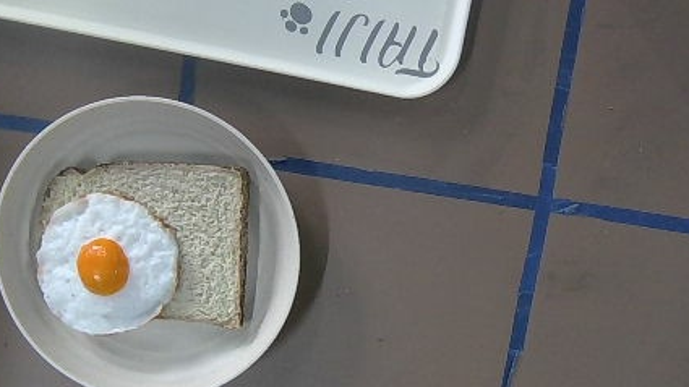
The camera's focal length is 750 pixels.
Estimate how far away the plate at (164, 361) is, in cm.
48.1
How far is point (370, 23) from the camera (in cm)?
48.6
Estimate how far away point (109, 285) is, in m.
0.482
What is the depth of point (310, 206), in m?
0.505
